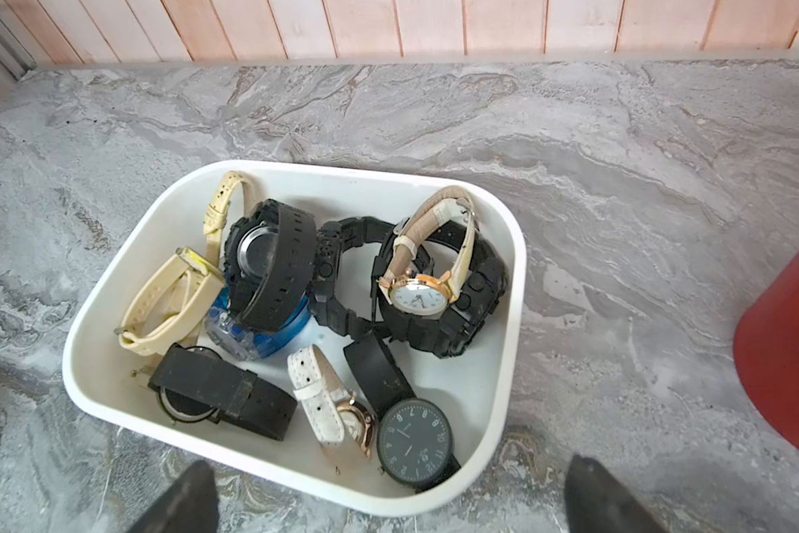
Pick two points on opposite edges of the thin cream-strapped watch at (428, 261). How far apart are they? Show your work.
Physical size ≈ 7.6 cm
Edge pixels: (409, 313), (458, 186)
Apparent size = √((458 - 409)² + (313 - 186)²) = 136 px
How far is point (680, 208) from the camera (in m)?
0.31
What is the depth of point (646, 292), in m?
0.28
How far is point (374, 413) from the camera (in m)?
0.27
